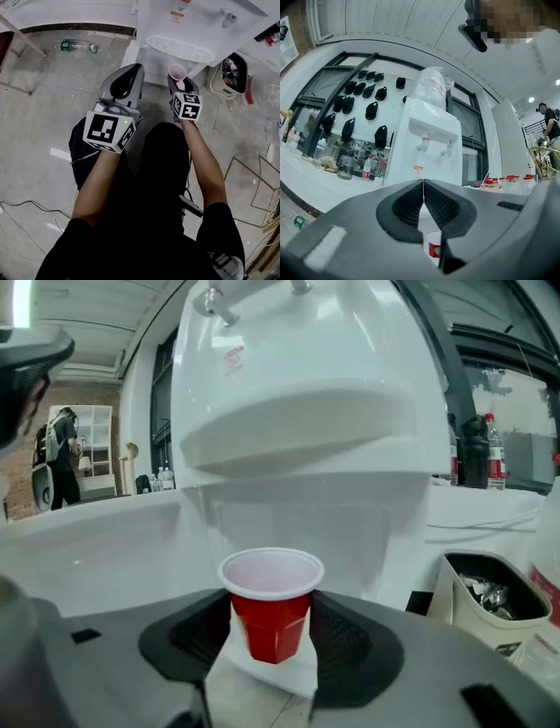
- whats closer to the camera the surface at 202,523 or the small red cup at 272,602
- the small red cup at 272,602
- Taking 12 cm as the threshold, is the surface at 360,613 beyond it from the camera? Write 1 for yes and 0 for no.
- 0
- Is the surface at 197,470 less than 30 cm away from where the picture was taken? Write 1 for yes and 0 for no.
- 1
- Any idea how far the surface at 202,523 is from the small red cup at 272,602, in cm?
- 20.3 cm
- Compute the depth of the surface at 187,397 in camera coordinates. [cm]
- 17.8 cm
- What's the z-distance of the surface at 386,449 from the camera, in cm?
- 9.5 cm
